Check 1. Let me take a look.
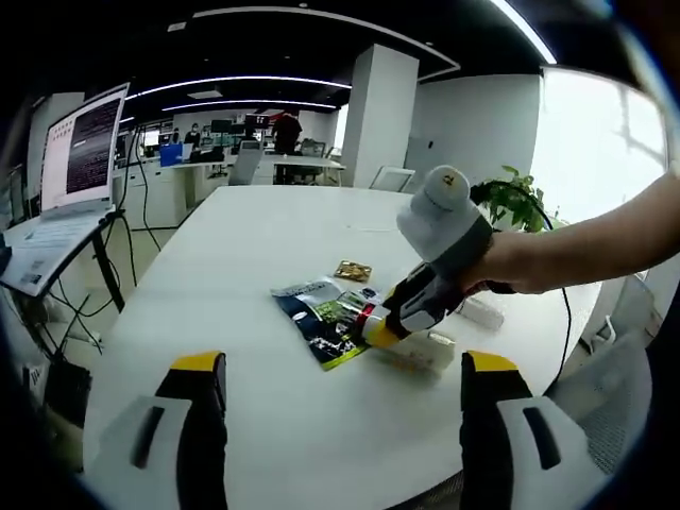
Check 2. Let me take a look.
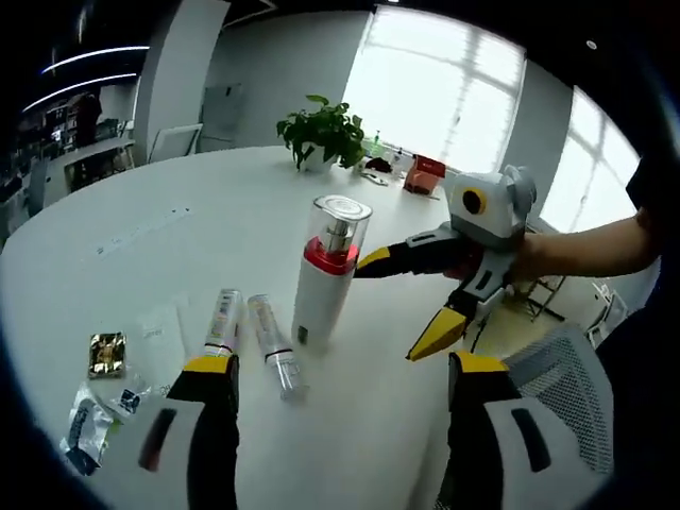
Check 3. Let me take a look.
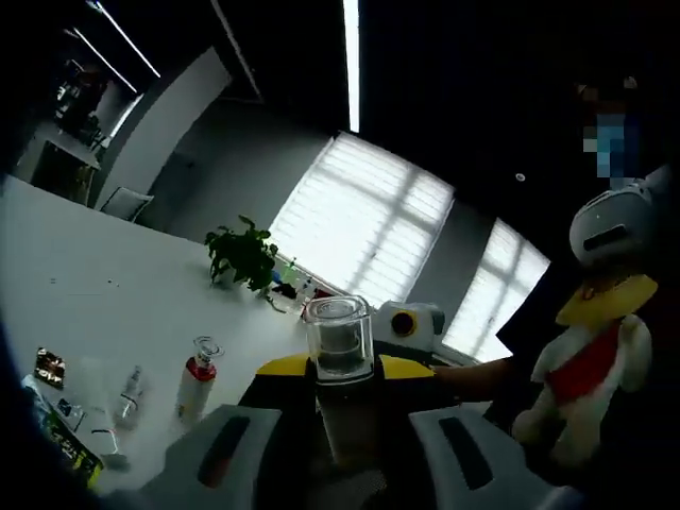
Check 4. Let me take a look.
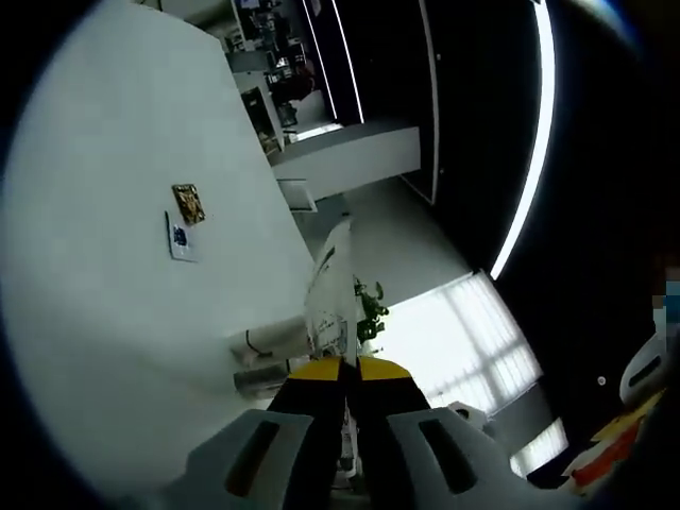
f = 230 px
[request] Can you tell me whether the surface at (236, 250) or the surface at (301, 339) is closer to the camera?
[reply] the surface at (301, 339)
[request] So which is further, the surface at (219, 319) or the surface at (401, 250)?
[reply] the surface at (401, 250)
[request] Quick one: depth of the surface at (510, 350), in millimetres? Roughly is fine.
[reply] roughly 2004 mm
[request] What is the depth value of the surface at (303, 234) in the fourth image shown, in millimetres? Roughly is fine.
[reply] roughly 3560 mm
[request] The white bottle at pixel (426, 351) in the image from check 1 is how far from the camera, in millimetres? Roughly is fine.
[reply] roughly 238 mm
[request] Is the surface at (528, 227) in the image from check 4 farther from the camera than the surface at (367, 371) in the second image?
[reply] yep
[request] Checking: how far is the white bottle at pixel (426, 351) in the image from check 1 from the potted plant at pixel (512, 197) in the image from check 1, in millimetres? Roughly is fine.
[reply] roughly 934 mm
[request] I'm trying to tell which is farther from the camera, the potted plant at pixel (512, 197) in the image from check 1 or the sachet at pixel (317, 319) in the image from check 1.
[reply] the potted plant
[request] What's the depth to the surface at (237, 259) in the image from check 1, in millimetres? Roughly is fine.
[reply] roughly 413 mm
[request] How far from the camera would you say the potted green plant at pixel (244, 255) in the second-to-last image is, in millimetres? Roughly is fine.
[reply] roughly 915 mm
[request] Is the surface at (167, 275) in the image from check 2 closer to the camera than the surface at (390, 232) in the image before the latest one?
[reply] yep
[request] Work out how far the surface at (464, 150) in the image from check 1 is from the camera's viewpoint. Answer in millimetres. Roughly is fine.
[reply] roughly 2560 mm
